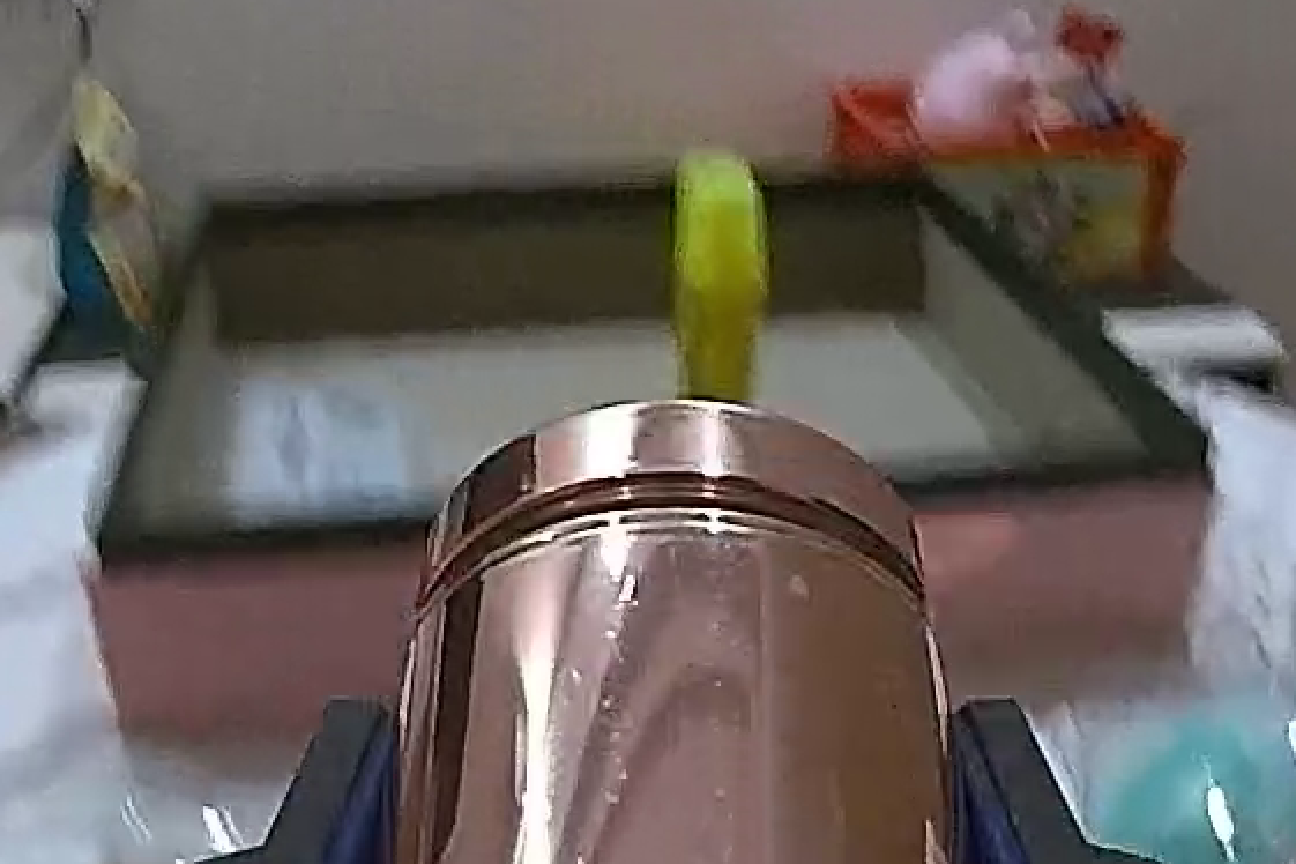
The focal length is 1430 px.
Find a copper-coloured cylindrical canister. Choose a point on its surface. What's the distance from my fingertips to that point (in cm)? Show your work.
Where the fingertips would meet: at (655, 737), depth: about 13.1 cm
Copper-coloured cylindrical canister: at (673, 719), depth: about 9.5 cm
Ahead = object depth - fingertip depth = 9.5 - 13.1 = -3.6 cm
Right of the fingertips: about 0.1 cm
Down from the fingertips: about -1.1 cm
Total distance = sqrt(ahead^2 + right^2 + down^2) = sqrt((-3.6)^2 + 0.1^2 + (-1.1)^2) = 3.8 cm
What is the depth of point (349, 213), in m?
0.511
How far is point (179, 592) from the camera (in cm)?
30.8
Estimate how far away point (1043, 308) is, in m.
0.443
